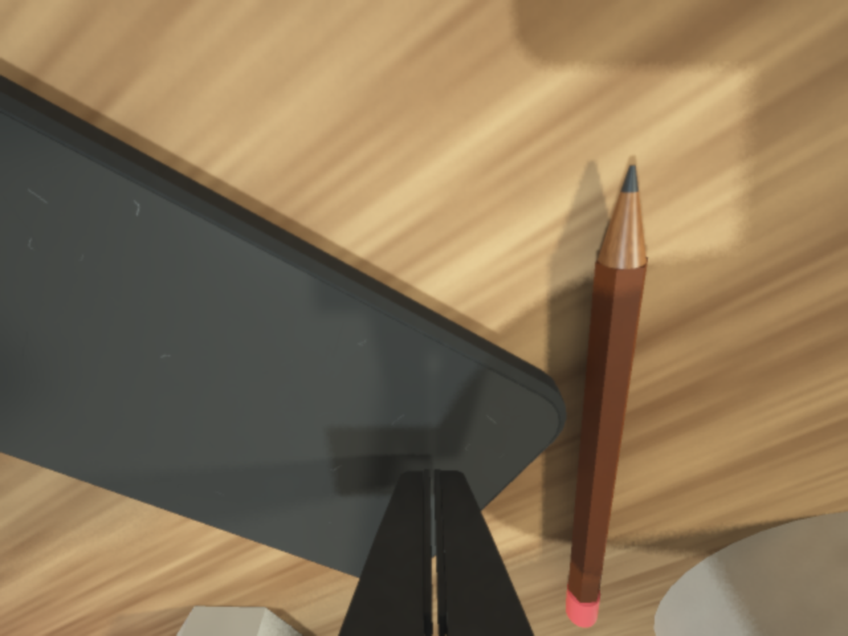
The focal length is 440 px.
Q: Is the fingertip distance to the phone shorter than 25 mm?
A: no
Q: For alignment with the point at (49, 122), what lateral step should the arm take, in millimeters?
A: left: 55
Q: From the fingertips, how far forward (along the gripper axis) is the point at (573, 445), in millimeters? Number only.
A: 12
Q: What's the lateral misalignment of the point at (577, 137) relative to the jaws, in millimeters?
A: right: 22
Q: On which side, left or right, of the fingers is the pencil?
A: right
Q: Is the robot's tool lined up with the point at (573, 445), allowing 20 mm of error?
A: no
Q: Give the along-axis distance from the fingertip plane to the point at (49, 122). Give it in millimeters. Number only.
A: 10
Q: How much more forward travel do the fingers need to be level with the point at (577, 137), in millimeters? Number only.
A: 15
